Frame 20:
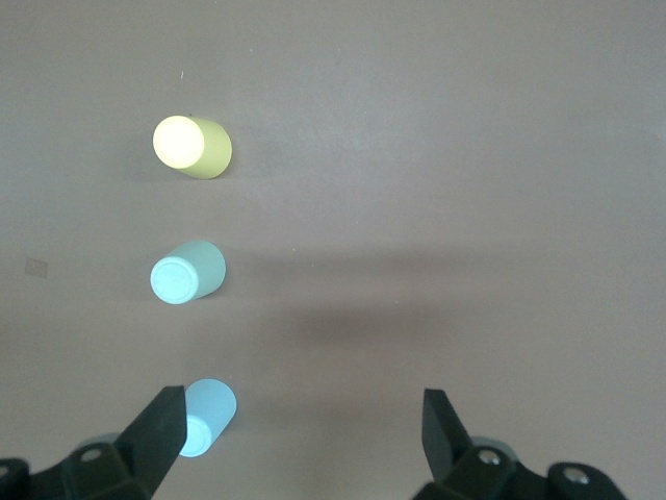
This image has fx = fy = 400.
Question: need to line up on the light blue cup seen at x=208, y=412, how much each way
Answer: 14.8 cm to the left, then 18.4 cm down

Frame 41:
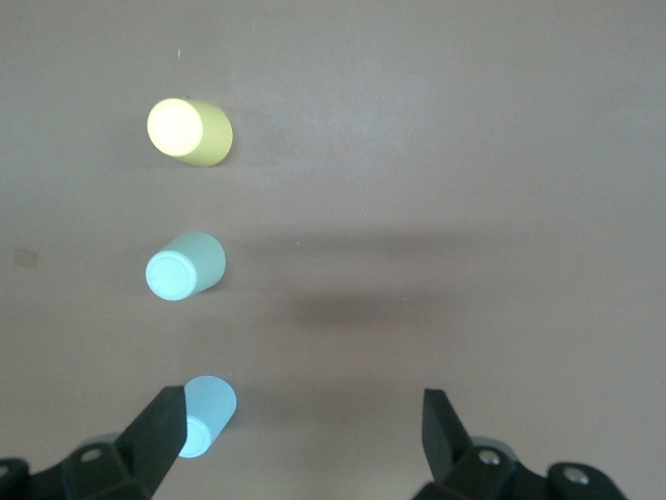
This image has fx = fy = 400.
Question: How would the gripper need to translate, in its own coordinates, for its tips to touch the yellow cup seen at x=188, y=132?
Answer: 13.4 cm to the left, then 15.0 cm up, then 26.0 cm forward

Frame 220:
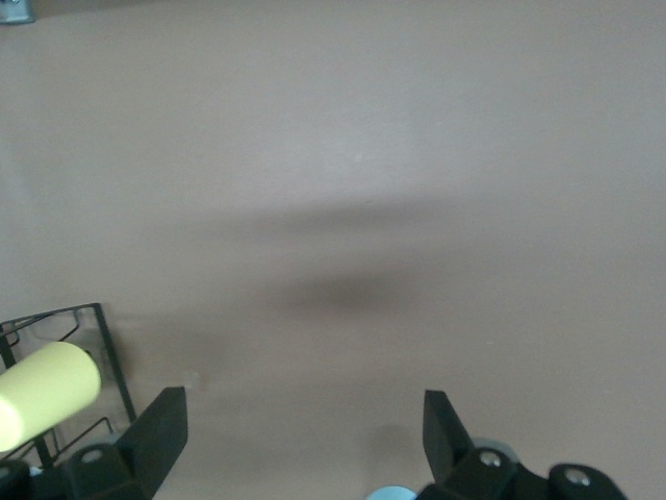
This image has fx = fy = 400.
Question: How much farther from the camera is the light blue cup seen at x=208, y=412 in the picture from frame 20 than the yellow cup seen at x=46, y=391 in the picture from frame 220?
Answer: 16.9 cm

